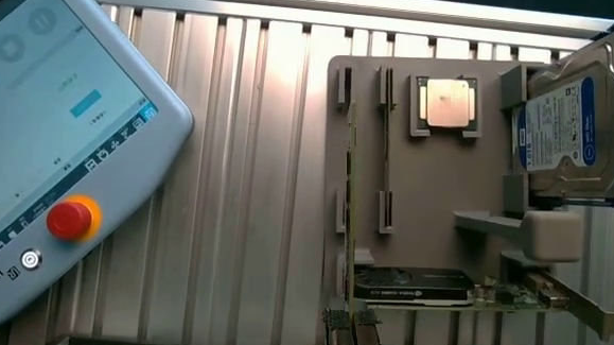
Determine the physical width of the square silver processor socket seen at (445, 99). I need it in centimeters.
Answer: 4.8 centimeters.
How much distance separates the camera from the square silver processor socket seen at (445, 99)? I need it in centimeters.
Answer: 36.8 centimeters.
